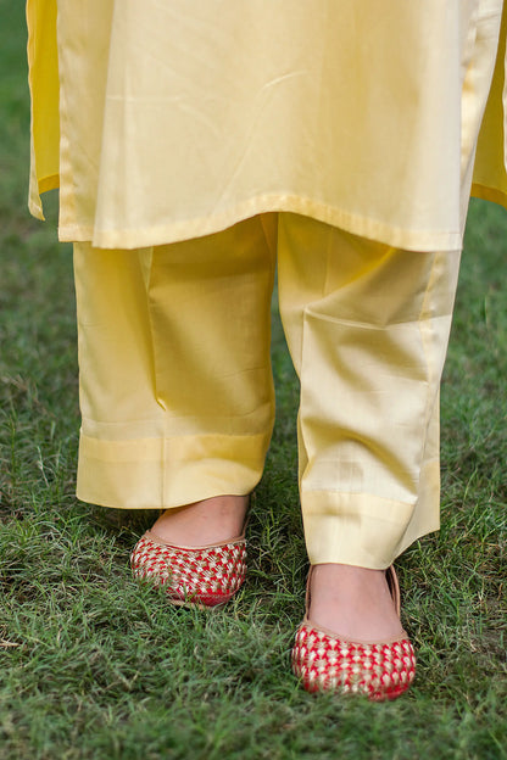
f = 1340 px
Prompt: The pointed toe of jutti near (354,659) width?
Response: Just about 9.2 centimetres.

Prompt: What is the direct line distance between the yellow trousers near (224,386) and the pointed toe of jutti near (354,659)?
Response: About 24.2 centimetres apart.

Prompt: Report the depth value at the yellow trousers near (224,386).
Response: About 105.7 centimetres from the camera.

